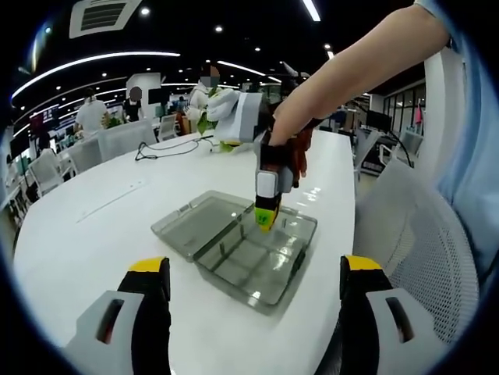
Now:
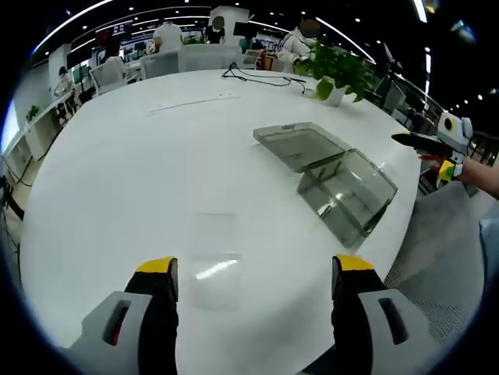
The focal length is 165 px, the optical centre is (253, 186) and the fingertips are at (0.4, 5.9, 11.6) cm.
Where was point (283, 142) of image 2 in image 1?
[179, 229]
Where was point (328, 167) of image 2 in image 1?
[227, 239]
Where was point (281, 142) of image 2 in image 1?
[177, 230]
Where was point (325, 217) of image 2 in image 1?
[240, 291]
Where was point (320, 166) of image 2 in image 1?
[215, 245]
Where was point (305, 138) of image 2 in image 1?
[204, 213]
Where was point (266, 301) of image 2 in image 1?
out of view
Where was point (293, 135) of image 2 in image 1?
[191, 214]
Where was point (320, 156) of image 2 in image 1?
[212, 234]
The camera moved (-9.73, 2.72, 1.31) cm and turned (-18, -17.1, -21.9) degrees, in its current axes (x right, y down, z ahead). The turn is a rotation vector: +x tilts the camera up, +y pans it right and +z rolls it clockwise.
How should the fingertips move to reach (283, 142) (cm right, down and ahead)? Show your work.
In image 1: (179, 229)
Lens distortion: too large to triangulate
Depth by eye: about 26.4 cm
Right of the camera: about 4.9 cm
Down from the camera: about -7.3 cm
Offset = (right, down, depth) - fingertips = (4.9, -7.3, 26.4) - (0.4, 5.9, 11.6) = (4.5, -13.2, 14.8) cm
If I closed now, would that point be between the fingertips? no
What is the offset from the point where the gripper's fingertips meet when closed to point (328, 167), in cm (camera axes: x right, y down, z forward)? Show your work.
In image 1: (227, 239)
Lens distortion: too large to triangulate
Depth by eye: about 24.4 cm
Right of the camera: about 12.0 cm
Down from the camera: about -3.0 cm
Offset = (right, down, depth) - fingertips = (12.0, -3.0, 24.4) - (0.4, 5.9, 11.6) = (11.6, -8.9, 12.8) cm
If I closed now, would that point be between the fingertips? no
